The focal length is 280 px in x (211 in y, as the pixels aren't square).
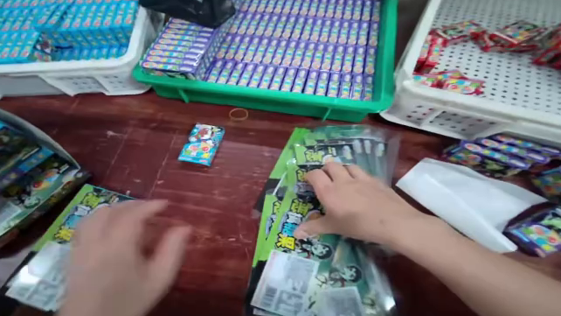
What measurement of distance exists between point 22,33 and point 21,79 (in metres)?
0.10

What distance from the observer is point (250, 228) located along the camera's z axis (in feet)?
1.21

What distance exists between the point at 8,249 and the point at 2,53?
0.38 metres

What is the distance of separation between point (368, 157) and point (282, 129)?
0.14 metres

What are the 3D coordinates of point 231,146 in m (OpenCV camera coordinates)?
(-0.079, -0.024, 0.430)

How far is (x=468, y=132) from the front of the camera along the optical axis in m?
0.44

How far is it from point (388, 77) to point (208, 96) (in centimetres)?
26.3

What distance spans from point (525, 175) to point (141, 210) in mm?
514

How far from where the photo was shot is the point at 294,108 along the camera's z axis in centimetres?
42.0

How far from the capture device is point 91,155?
0.40m

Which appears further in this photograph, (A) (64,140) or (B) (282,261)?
(A) (64,140)

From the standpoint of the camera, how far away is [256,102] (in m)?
0.42

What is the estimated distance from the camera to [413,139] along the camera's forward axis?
0.46 metres

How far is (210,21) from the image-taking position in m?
0.41

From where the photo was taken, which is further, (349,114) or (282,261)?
(349,114)

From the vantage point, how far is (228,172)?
407mm

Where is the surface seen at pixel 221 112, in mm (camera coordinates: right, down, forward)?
(-101, -101, 457)

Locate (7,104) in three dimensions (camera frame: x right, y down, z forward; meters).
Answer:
(-0.483, -0.125, 0.431)

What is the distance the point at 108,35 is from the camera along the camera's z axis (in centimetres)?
41.5

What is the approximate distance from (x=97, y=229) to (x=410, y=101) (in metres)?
0.43
